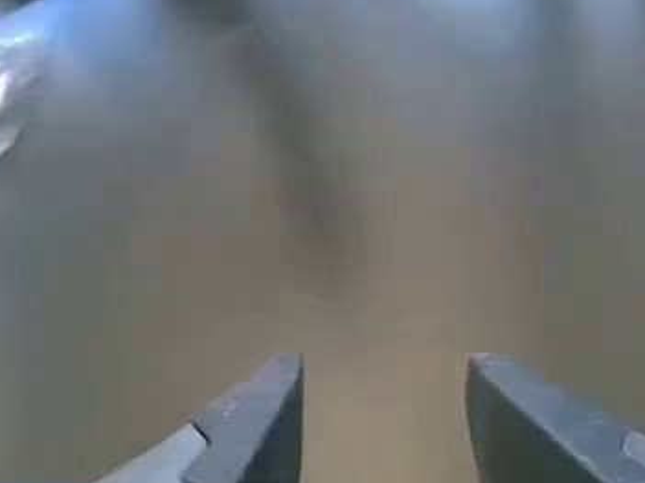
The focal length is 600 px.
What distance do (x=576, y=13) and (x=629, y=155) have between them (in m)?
0.107

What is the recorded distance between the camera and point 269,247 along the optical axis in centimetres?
36.6

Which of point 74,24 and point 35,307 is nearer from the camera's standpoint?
point 35,307

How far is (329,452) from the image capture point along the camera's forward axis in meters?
0.297

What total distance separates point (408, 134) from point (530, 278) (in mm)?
119

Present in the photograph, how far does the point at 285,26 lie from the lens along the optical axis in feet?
1.485

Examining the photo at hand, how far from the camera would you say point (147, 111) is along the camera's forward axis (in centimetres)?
46.1

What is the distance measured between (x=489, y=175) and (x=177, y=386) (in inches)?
8.54

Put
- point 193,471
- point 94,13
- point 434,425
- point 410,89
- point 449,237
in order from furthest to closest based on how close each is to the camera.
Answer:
point 94,13, point 410,89, point 449,237, point 434,425, point 193,471

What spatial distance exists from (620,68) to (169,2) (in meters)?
0.359

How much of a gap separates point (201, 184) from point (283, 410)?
0.341 meters

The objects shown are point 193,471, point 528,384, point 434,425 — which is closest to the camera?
point 193,471

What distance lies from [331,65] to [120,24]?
22.0 cm

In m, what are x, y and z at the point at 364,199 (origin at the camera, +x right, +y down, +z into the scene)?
(0.025, -0.025, 0.360)

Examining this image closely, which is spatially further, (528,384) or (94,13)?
(94,13)

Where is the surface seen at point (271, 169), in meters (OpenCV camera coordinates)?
(-0.034, -0.046, 0.394)

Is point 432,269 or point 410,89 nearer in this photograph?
point 432,269

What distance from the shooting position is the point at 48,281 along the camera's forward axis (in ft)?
1.357

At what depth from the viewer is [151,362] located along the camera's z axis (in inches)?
14.00

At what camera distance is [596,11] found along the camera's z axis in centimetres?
36.8

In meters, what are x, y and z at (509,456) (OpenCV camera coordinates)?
(0.027, 0.031, 0.083)

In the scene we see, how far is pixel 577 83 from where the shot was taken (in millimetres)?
349

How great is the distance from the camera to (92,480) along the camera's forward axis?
33.2 cm
